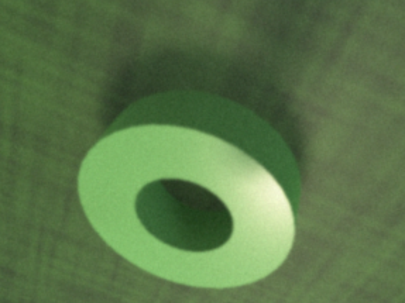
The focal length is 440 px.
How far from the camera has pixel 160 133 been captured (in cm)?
12.2

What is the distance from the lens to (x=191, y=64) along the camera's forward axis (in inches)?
5.03

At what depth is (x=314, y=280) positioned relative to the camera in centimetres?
17.1

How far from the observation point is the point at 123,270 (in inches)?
7.91

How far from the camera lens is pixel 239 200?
5.07 inches

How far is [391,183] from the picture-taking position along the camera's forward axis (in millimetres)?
133

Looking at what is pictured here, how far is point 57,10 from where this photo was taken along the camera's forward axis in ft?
0.43

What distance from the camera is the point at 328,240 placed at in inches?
6.12

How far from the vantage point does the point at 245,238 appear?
0.453ft
